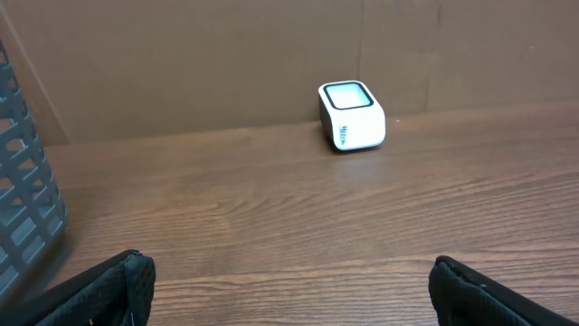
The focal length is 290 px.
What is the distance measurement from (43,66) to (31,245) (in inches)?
18.70

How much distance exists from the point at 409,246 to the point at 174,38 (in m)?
0.530

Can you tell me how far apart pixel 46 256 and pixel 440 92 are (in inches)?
27.56

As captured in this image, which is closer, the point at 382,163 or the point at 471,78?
the point at 382,163

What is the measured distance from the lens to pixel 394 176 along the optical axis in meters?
0.425

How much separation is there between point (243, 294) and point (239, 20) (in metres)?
0.465

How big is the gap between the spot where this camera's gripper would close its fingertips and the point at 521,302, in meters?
0.061

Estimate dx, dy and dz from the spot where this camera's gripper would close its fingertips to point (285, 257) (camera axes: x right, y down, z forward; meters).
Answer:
(-0.005, 0.066, 0.217)

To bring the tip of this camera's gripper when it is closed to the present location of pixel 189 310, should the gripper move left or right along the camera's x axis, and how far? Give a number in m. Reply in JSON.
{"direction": "left", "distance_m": 0.092}

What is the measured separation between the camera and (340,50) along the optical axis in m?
0.561

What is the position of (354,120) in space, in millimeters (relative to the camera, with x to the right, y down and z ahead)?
(101, -69, 470)

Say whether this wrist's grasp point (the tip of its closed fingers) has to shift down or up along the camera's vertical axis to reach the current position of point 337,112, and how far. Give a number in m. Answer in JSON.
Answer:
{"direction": "up", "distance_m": 0.116}

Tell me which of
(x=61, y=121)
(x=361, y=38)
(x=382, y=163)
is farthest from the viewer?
(x=61, y=121)

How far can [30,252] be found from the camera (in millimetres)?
271

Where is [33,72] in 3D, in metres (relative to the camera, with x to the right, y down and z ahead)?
(-0.516, -0.182, 0.582)

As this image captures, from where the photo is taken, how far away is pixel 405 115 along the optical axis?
60.9 cm

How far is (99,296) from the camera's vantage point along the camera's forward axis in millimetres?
73

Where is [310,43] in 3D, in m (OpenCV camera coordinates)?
(0.038, -0.228, 0.554)

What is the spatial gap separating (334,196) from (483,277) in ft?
1.052

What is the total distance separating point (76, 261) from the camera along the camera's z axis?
0.330m

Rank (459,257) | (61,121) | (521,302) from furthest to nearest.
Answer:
(61,121)
(459,257)
(521,302)

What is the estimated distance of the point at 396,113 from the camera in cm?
62.3

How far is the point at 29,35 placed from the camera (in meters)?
0.547

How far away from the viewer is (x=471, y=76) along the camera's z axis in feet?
1.939

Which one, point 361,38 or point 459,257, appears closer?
point 459,257

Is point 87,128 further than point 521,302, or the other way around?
point 87,128

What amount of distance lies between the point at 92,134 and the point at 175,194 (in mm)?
368
